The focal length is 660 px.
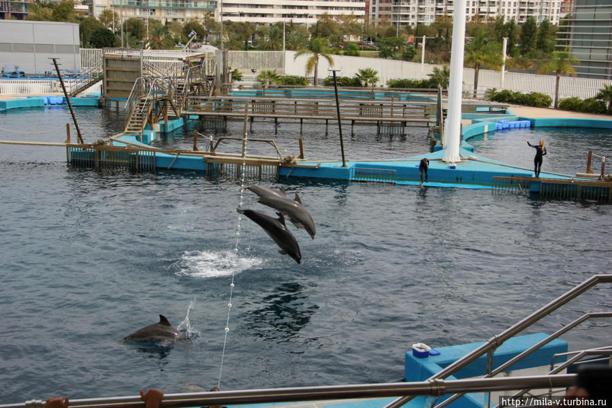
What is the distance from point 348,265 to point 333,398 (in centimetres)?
1410

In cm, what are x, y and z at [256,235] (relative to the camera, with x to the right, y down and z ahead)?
(-154, 99, 2070)

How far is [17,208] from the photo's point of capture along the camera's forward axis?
2288 cm

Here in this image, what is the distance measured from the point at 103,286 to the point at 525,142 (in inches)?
1216

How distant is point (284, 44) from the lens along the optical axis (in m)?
78.4

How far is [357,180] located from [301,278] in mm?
12608

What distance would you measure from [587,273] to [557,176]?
427 inches

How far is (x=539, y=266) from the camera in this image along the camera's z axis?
18.0 m

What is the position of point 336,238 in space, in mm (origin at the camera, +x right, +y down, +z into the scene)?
(944, 1049, 20234)

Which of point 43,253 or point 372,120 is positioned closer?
point 43,253

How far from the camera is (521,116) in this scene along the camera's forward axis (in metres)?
49.1

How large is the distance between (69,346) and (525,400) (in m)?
9.77

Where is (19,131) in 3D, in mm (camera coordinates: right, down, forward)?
(-17181, -4367, 39375)

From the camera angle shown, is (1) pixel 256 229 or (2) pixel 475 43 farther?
(2) pixel 475 43

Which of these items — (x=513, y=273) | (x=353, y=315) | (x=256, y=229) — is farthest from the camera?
(x=256, y=229)

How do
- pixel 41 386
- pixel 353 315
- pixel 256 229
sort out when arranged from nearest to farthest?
pixel 41 386
pixel 353 315
pixel 256 229

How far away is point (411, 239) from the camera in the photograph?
66.8ft

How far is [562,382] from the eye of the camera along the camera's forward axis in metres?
3.85

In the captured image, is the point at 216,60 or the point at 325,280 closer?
the point at 325,280

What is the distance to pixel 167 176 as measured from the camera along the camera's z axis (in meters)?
29.2

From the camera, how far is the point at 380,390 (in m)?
3.84

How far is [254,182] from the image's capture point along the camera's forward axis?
93.2 ft

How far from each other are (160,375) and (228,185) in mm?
16185
